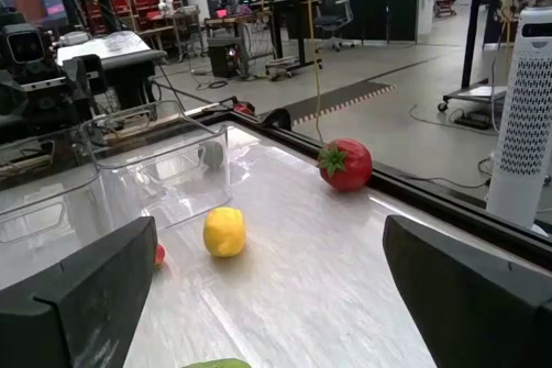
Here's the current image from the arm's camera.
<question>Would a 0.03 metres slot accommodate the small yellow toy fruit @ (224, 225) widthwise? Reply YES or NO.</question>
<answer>NO</answer>
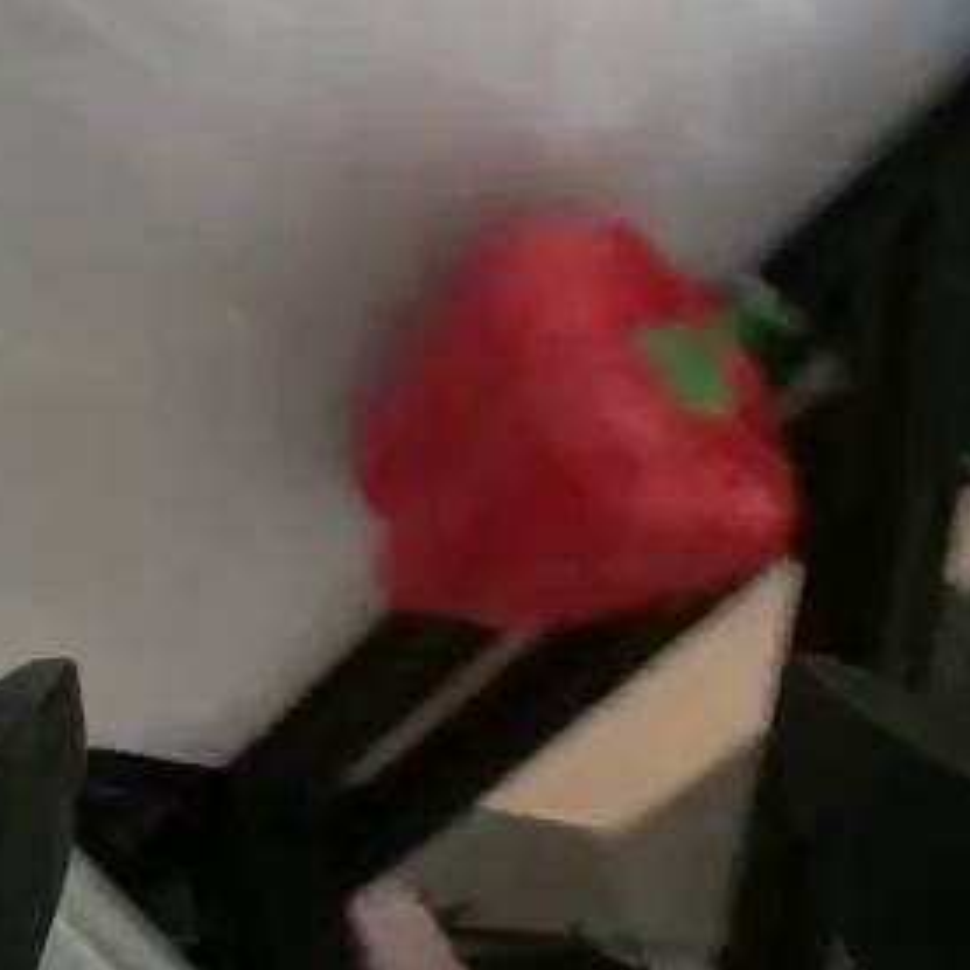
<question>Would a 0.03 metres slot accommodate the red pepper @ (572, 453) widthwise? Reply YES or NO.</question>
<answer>NO</answer>
